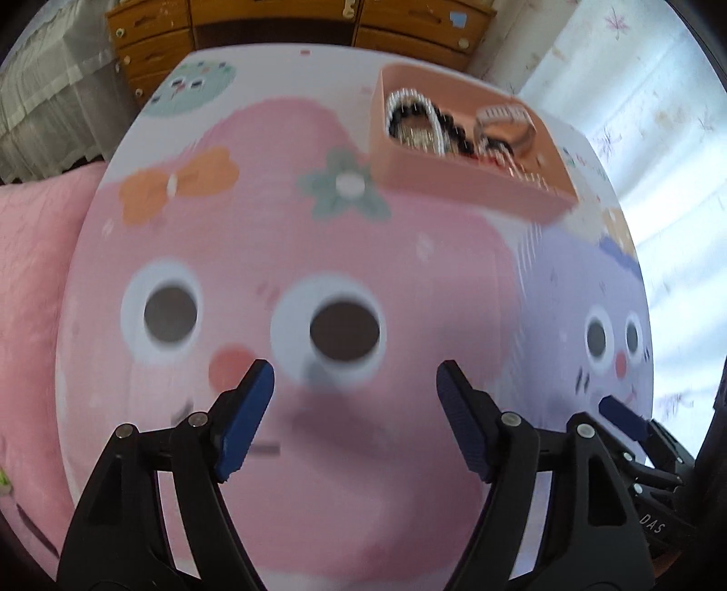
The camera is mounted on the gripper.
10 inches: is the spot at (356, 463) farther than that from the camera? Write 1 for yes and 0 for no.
0
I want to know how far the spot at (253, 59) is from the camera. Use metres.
0.235 metres.
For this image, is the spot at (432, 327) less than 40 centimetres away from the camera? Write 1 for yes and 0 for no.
1
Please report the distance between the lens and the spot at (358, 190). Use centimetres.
19.5 centimetres.
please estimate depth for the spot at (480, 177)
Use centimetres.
17.3 centimetres.
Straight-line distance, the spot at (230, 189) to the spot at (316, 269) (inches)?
3.5 inches.
